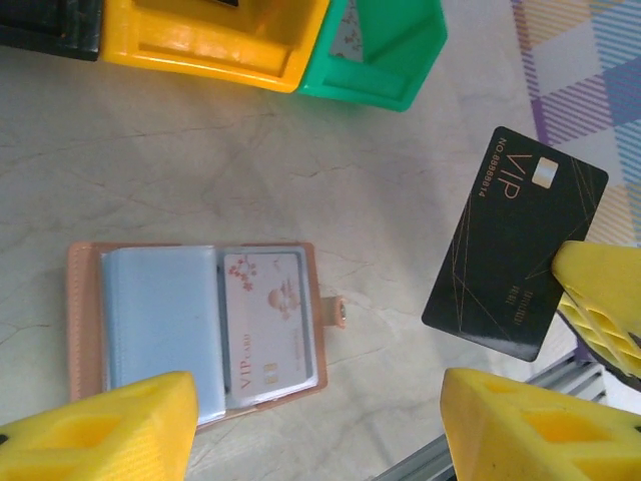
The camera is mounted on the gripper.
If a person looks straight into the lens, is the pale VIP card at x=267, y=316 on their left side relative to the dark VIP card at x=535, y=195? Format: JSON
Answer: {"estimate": "no"}
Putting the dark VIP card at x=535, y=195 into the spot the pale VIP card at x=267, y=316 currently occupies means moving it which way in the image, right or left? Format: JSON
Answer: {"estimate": "left"}
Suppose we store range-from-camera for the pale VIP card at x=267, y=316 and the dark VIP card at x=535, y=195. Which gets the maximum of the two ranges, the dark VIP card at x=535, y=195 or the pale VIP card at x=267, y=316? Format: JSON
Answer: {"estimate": "the pale VIP card"}
